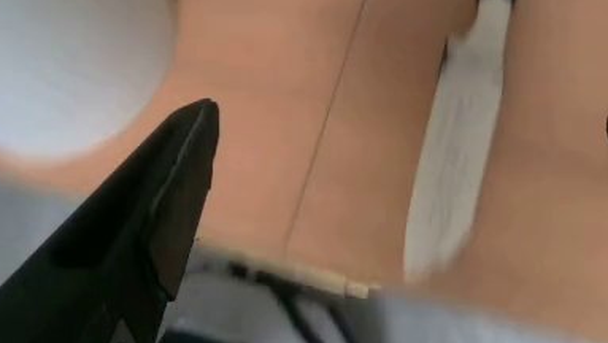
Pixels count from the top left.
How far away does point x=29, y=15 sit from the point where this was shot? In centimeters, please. 28.3 cm.
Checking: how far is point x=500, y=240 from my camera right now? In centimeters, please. 32.5 cm.
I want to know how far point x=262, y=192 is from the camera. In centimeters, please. 36.5 cm.
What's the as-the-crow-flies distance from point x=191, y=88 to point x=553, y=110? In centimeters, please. 26.1 cm.
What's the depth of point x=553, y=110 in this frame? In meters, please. 0.337 m.
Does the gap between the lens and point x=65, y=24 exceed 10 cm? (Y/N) Y.
